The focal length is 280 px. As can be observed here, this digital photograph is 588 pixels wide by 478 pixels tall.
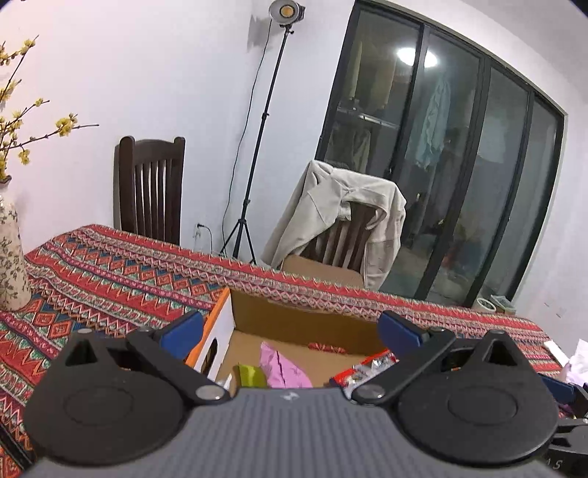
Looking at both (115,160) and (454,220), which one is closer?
(115,160)

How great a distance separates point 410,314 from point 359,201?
728mm

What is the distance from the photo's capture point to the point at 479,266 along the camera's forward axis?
2089 millimetres

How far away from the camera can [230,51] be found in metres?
1.134

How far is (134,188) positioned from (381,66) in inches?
74.53

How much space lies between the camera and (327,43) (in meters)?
1.474

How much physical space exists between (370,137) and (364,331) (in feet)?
6.028

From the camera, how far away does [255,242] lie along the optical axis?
1.857 m

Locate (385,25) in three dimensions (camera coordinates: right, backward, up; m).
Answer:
(0.714, -1.498, 1.674)

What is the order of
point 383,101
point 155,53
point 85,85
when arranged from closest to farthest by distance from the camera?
point 85,85, point 155,53, point 383,101

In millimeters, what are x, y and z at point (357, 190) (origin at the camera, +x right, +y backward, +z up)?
(293, -1184, 245)

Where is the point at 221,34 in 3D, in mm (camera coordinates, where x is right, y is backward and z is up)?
(-326, -967, 980)

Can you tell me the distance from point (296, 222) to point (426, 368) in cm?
114.9

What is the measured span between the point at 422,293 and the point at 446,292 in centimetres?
31.6

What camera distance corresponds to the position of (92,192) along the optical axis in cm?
56.4

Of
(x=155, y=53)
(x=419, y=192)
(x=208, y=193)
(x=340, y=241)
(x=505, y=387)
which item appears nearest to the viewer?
(x=505, y=387)

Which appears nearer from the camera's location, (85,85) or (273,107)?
(85,85)

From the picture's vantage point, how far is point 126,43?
18.30 inches

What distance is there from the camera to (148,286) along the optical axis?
0.429m

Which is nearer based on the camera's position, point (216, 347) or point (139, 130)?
point (216, 347)

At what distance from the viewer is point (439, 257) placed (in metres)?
2.023

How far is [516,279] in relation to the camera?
6.891 feet

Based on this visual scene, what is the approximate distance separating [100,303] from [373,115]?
2.035 m
